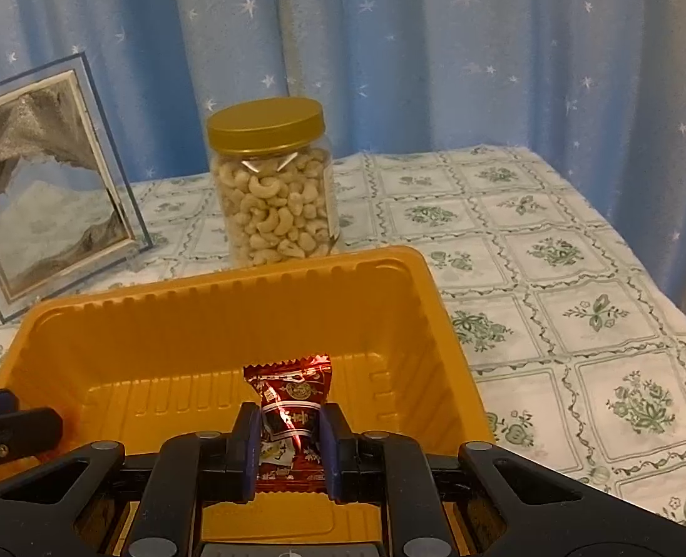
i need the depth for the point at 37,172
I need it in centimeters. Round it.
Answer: The point at 37,172 sits about 36 centimeters away.
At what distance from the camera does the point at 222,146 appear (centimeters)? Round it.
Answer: Its depth is about 34 centimeters.
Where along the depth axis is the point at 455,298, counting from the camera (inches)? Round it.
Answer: That's 14 inches.
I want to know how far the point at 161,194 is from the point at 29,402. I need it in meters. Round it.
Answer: 0.40 meters
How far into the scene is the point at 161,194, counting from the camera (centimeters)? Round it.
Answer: It's 58 centimeters away.
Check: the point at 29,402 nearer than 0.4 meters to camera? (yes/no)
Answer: Yes.
